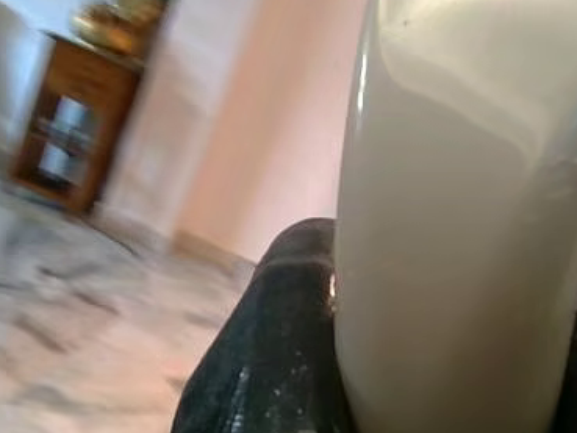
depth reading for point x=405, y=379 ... 0.055 m
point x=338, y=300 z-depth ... 0.059 m
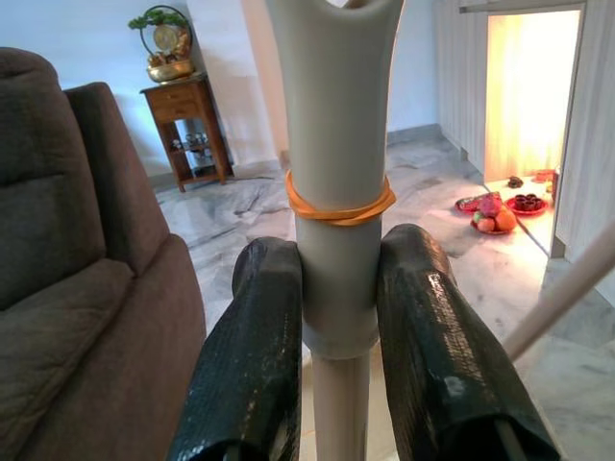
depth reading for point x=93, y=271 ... 0.756 m
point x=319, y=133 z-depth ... 0.073 m
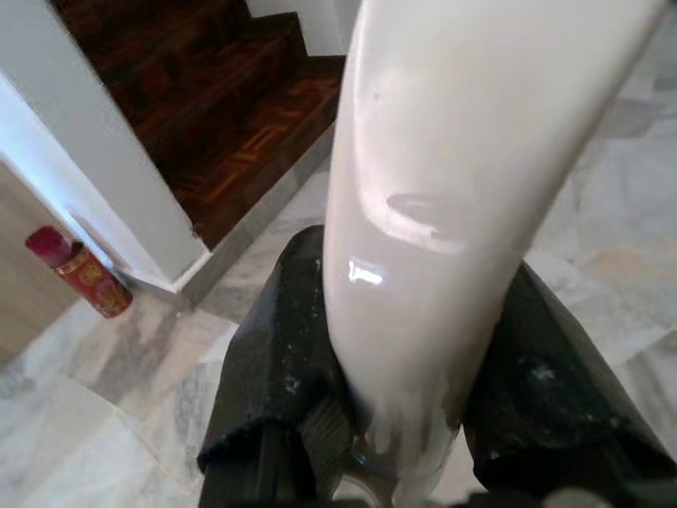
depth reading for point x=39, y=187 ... 1.084 m
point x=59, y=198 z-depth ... 1.050 m
